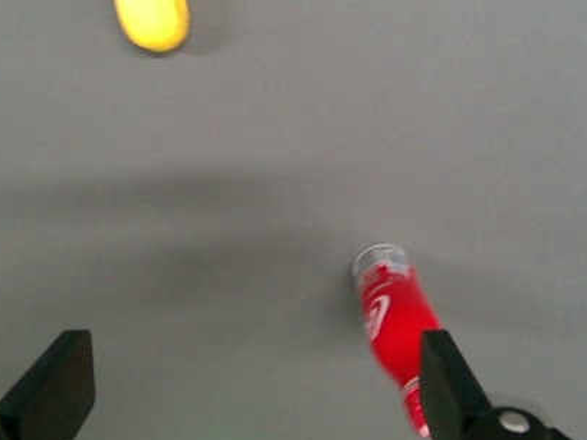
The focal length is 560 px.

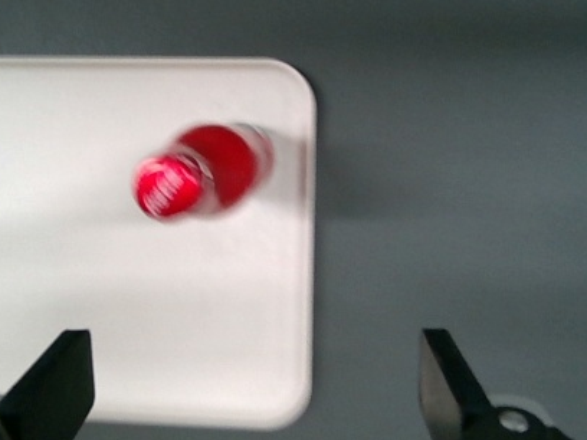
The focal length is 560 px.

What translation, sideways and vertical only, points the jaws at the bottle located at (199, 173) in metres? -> 0.029m left, 0.030m up
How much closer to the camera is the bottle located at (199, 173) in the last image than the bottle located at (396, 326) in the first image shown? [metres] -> 0.113m
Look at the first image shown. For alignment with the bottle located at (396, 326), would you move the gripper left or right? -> right
